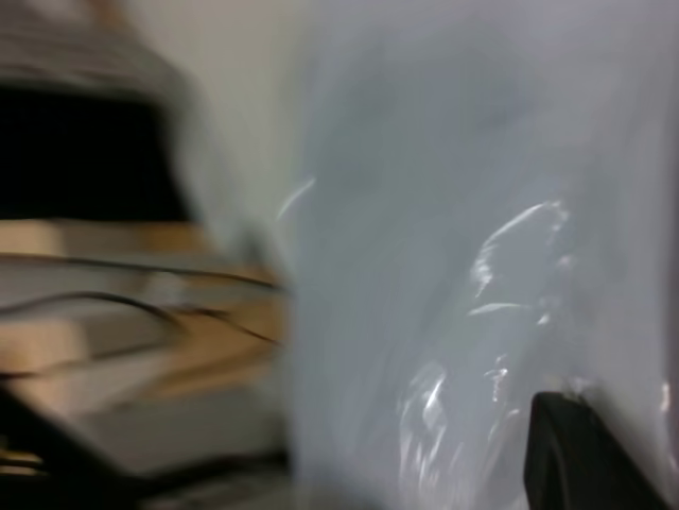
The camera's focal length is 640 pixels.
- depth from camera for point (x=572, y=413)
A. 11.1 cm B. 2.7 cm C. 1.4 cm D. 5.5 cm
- A
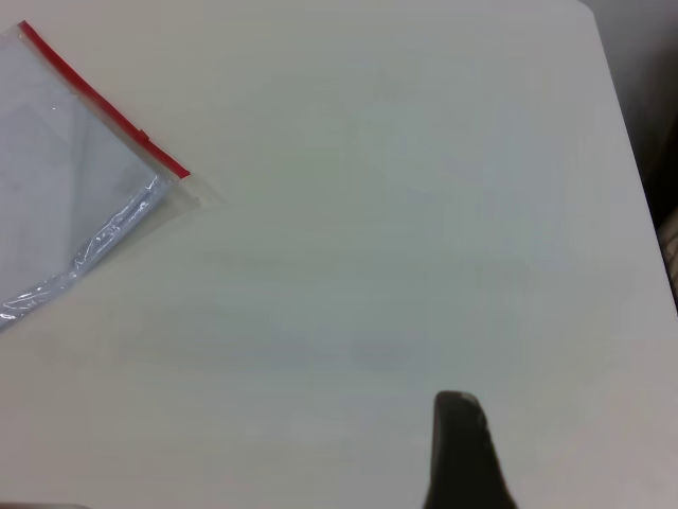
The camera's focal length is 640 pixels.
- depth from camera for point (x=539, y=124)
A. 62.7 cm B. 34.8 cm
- A
